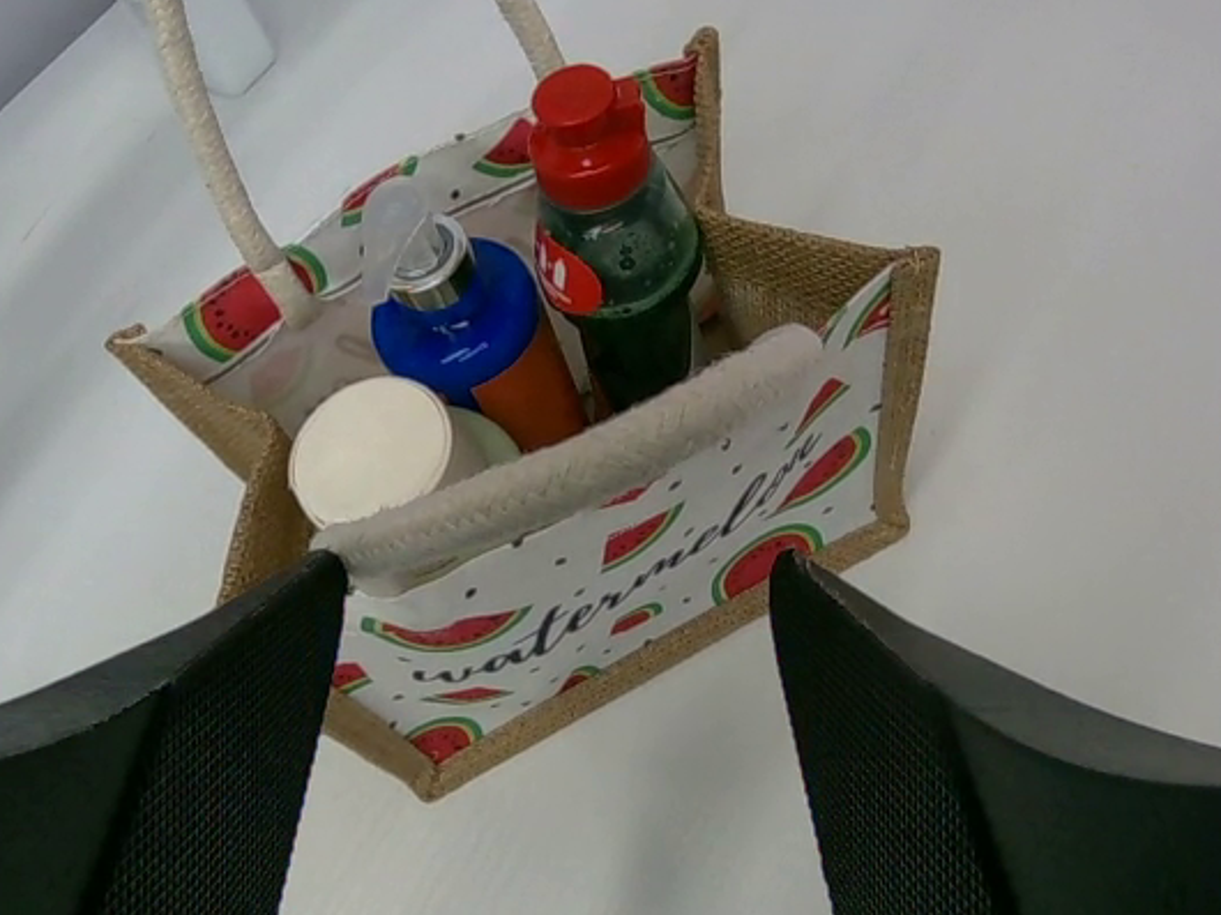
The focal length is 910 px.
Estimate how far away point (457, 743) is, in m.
0.335
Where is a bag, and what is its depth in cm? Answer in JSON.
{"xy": [618, 549], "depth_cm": 24.9}
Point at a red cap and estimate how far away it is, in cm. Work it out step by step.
Location: (588, 141)
Edge pixels: (590, 65), (590, 210)
Span in the image = 210 - 65 = 145 px
Real span ≈ 3.5 cm
Distance from the camera = focal length · real span / span in the image = 910 · 3.5 / 145 = 22.0 cm
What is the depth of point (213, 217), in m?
0.526
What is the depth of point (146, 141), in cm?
57.6
